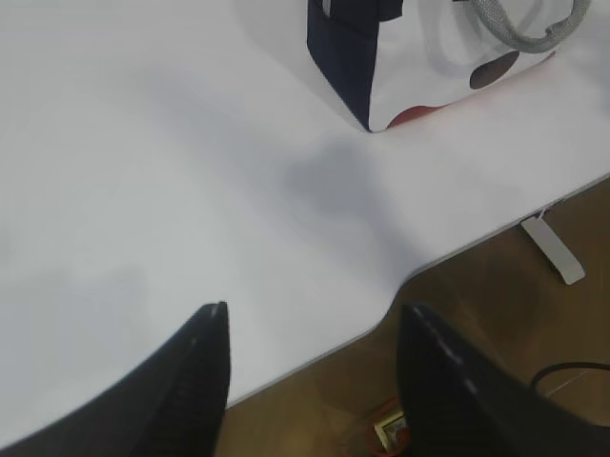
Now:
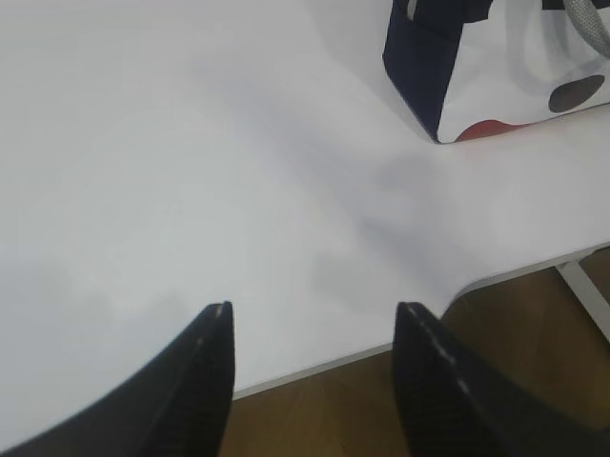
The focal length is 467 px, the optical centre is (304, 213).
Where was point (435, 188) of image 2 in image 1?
[372, 180]
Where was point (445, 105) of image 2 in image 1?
[372, 98]
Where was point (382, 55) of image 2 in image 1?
[307, 45]
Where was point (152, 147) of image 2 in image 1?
[85, 173]
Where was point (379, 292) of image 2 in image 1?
[332, 293]
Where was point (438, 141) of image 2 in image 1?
[370, 130]
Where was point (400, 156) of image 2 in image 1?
[337, 150]
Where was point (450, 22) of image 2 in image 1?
[366, 21]
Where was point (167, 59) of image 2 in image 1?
[84, 71]
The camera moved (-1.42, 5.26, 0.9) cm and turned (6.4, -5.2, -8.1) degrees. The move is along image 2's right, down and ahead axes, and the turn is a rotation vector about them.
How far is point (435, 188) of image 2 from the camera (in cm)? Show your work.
In image 1: (372, 180)
Lens distortion: small
Corrected for the turn = (372, 180) rotated by (-6.4, 5.2, 8.1) degrees = (416, 245)
Parallax in y = 245 - 188 = 57 px
Pixels from centre = 245 - 213 = 32 px
Depth = (focal length * move down - pixels from centre * move ahead) / parallax = (467 * 5.26 - 32 * 0.9) / 57 = (2456.42 - 28.8) / 57 = 2427.62 / 57 = 42.6 cm
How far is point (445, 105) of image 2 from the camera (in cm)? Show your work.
In image 1: (372, 98)
Lens distortion: small
Corrected for the turn = (372, 98) rotated by (-6.4, 5.2, 8.1) degrees = (426, 164)
Parallax in y = 164 - 105 = 59 px
Pixels from centre = 164 - 213 = -49 px
Depth = (focal length * move down - pixels from centre * move ahead) / parallax = (467 * 5.26 - (-49) * 0.9) / 59 = (2456.42 - (-44.1)) / 59 = 2500.52 / 59 = 42.4 cm
